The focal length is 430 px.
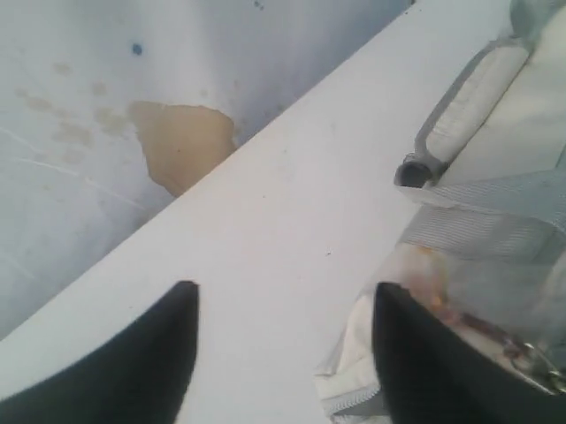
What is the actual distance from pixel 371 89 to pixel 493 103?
127 millimetres

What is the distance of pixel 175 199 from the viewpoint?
54.4 cm

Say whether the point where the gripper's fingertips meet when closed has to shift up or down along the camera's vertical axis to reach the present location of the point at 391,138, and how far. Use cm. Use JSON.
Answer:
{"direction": "up", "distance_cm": 8.1}

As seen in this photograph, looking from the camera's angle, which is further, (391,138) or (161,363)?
(391,138)

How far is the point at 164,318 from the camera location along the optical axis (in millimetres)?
93

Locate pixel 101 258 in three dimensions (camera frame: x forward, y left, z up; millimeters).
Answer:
(556, 228, -84)

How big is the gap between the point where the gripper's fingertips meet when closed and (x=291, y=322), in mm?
250

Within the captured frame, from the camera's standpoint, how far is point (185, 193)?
50.8 centimetres

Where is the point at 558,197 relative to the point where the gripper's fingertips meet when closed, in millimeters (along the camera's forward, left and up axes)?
(118, -148, 29)

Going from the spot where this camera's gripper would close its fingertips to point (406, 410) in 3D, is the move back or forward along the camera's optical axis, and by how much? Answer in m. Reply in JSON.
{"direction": "back", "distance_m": 0.037}

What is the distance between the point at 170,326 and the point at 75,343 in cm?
45.6

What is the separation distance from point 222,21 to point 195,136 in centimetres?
13.2

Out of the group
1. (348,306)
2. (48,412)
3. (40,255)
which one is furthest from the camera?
(40,255)

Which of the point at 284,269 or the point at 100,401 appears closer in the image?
the point at 100,401

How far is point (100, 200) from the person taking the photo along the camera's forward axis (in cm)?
49.7

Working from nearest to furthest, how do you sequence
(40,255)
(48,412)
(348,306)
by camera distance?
(48,412) < (348,306) < (40,255)

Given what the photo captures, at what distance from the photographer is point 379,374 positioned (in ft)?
0.327

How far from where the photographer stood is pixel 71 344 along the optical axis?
1.571 ft

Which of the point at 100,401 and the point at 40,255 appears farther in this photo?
the point at 40,255

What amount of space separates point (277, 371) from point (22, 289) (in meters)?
0.362

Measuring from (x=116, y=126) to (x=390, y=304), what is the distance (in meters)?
0.406

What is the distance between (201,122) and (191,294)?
15.91 inches

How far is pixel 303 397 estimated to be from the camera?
0.322m

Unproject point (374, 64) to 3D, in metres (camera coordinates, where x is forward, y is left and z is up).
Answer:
(0.453, -0.097, 0.133)

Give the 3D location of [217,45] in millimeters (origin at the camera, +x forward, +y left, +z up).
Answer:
(437, 64, 147)

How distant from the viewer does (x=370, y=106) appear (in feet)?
1.406

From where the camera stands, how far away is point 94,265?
558 millimetres
